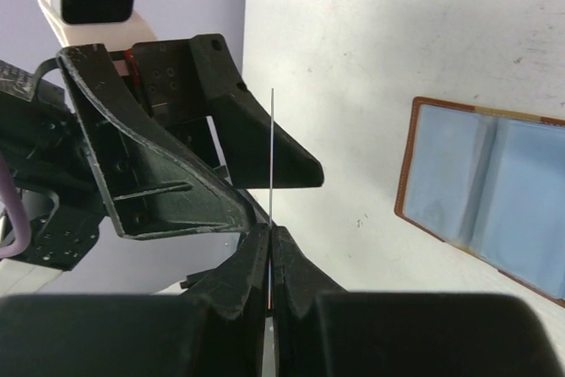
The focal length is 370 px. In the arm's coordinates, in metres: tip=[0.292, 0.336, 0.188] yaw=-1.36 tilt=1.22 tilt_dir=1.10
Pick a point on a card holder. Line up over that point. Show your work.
Card holder: pixel (519, 181)
Going straight down, the gripper lands at: (526, 187)
Gap right in the image ≈ -0.004 m
Gap up in the image ≈ 0.003 m
Image right, in the arm's axes = (cos(yaw), sin(yaw)) = (cos(-1.36), sin(-1.36)) = (0.209, -0.978)
Image up, in the arm's axes = (-sin(yaw), cos(yaw)) = (0.978, 0.209)
Move = gap right · image right + gap up · image up = -0.004 · (0.209, -0.978) + 0.003 · (0.978, 0.209) = (0.002, 0.005) m
Goal = tip + move = (0.292, 0.336) + (0.002, 0.005) = (0.294, 0.341) m
Length of the move = √(0.002² + 0.005²) = 0.005 m
Lined up before moving (within 0.02 m)? 0.005 < 0.02, so yes
